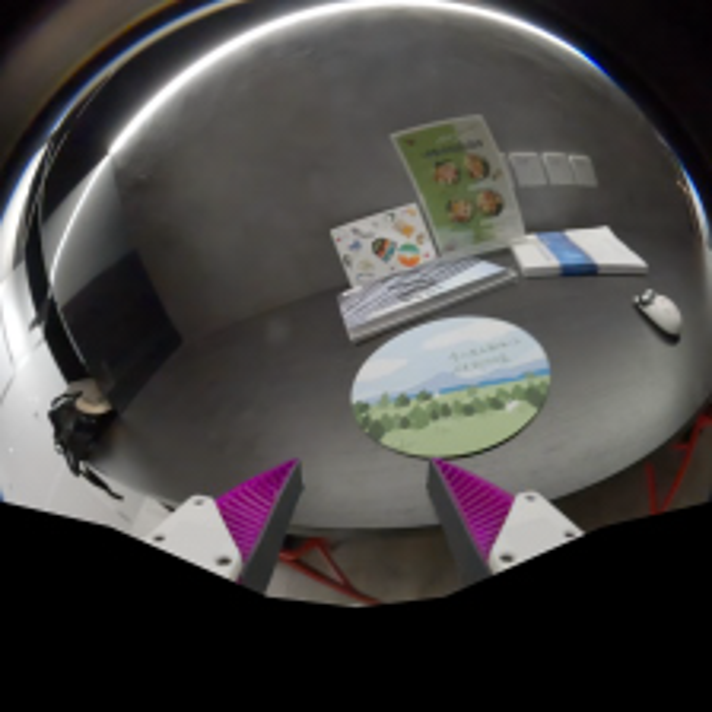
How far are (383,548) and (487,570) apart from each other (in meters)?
1.231

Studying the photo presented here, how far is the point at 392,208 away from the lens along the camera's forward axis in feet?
1.926

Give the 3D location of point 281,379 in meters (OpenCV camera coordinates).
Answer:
(-0.114, 0.037, 0.409)

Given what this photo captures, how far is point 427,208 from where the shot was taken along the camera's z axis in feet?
1.680

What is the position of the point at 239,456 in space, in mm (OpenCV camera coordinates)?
(-136, 118, 290)

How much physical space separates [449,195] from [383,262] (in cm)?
21.8

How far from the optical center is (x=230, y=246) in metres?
0.688

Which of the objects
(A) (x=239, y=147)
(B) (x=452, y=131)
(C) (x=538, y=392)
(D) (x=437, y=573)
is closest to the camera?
(C) (x=538, y=392)

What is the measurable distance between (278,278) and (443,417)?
630 mm

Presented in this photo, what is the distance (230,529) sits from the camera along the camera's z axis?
7.9 cm

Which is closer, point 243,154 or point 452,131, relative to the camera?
point 452,131

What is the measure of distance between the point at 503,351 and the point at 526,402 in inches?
3.24

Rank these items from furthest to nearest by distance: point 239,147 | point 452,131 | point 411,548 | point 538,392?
point 411,548
point 239,147
point 452,131
point 538,392

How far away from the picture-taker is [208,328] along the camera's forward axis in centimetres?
85.7

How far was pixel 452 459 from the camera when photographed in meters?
0.200

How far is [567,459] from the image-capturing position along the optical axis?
149mm

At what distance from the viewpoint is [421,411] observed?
0.252 meters

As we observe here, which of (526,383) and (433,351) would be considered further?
(433,351)

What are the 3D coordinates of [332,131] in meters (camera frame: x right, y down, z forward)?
(-0.058, -0.529, 0.496)

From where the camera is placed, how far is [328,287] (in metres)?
0.720

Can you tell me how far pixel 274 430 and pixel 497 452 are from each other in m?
0.240

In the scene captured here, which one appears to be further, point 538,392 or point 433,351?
point 433,351

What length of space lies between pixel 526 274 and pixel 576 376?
0.264 metres
